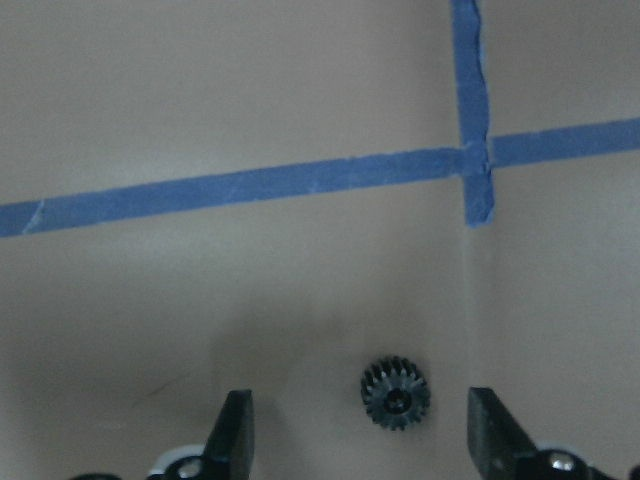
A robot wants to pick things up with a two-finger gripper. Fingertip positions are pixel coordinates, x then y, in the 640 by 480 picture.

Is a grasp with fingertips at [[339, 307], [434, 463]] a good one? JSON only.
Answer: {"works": false, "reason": "slips"}

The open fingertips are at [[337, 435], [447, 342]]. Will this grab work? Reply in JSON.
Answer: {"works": true}

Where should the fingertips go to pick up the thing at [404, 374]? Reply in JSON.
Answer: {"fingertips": [[362, 433], [429, 353]]}

